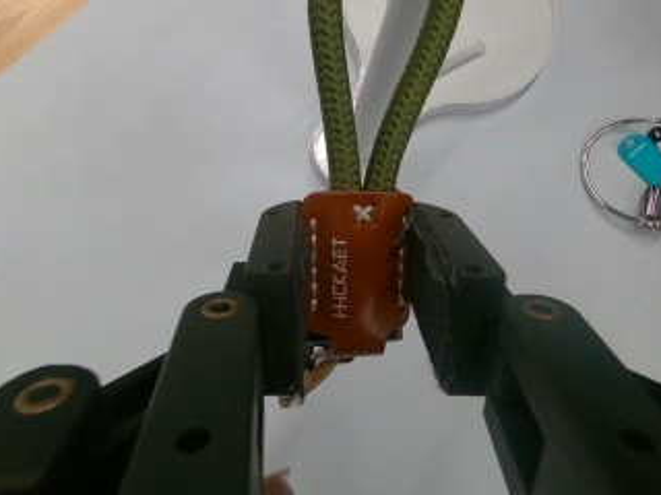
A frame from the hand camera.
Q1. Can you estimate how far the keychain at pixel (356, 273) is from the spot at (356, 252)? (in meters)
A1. 0.005 meters.

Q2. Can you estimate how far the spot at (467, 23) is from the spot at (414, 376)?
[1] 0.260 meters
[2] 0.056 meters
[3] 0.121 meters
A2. 1

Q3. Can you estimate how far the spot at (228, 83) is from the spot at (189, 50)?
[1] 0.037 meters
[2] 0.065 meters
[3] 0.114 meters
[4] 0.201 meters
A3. 1

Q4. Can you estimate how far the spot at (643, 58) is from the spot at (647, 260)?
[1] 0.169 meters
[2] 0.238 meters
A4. 1

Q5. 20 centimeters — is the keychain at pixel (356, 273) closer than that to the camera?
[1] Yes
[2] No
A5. 1

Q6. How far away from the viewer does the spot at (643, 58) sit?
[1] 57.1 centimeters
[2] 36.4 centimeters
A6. 2

